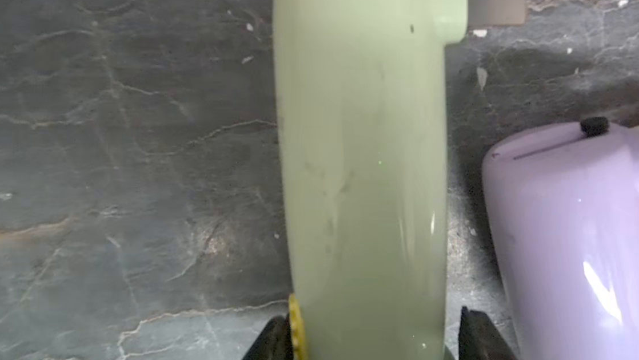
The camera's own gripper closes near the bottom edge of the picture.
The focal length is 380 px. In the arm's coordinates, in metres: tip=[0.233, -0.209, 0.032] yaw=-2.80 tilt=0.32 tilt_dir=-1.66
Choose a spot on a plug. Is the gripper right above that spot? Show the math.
Plug: at (496, 8)
Spot straight below the gripper: (368, 293)
Offset right in the picture: about 0.035 m
Offset up in the picture: about 0.077 m
Picture right, in the arm's axes = (cos(yaw), sin(yaw)) = (cos(-2.80), sin(-2.80)) = (-0.942, -0.335)
Picture up, in the arm's axes = (-sin(yaw), cos(yaw)) = (0.335, -0.942)
Move = offset right * picture right + offset up * picture up = 0.035 * (-0.942, -0.335) + 0.077 * (0.335, -0.942) = (-0.007, -0.084) m
Target = tip + move = (0.233, -0.209) + (-0.007, -0.084) = (0.226, -0.293) m
Length of the move = sqrt((-0.007)^2 + (-0.084)^2) = 0.084 m
Lined up (within 0.02 m)? 0.084 >= 0.02, so no
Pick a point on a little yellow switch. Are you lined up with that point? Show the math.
Little yellow switch: at (297, 332)
Spot straight below the gripper: (368, 293)
Offset right in the picture: about -0.018 m
Offset up in the picture: about 0.019 m, after correcting for the viewing angle (in raw pixels, the point is below the landing spot)
Picture right, in the arm's axes = (cos(yaw), sin(yaw)) = (cos(-2.80), sin(-2.80)) = (-0.942, -0.335)
Picture up, in the arm's axes = (-sin(yaw), cos(yaw)) = (0.335, -0.942)
Move = offset right * picture right + offset up * picture up = -0.018 * (-0.942, -0.335) + 0.019 * (0.335, -0.942) = (0.023, -0.012) m
Target = tip + move = (0.233, -0.209) + (0.023, -0.012) = (0.256, -0.221) m
Length of the move = sqrt(0.023^2 + (-0.012)^2) = 0.026 m
Lined up (within 0.02 m)? 0.026 >= 0.02, so no
